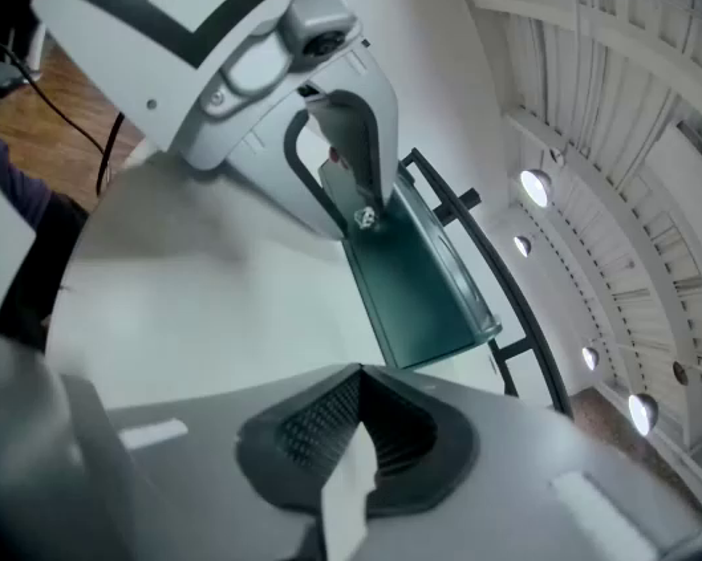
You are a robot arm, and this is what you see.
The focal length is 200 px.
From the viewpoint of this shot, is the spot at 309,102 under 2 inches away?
nope
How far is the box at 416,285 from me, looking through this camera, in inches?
6.0 inches
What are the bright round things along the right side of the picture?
Ceiling lights
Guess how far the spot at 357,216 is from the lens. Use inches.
7.5 inches
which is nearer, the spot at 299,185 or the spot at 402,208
the spot at 299,185
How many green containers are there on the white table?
Just one
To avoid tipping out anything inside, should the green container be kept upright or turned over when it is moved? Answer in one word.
Upright
